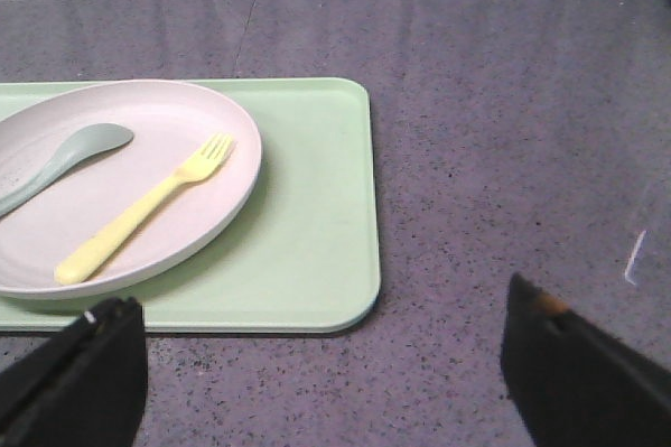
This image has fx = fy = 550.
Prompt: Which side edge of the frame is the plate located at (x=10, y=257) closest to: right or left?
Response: Left

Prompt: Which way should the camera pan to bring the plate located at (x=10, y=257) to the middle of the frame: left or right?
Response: Left

